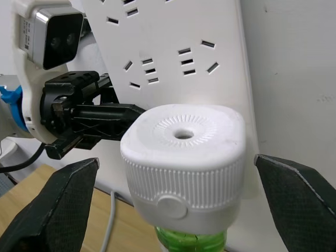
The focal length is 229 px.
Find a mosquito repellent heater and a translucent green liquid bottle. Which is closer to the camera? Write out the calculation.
Mosquito repellent heater: at (184, 169), depth ~ 8.8 cm
Translucent green liquid bottle: at (190, 248), depth ~ 12.4 cm
Depths: 8.8 < 12.4
Answer: mosquito repellent heater
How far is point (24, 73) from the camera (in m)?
0.17
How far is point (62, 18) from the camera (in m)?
0.15
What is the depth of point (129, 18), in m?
0.13
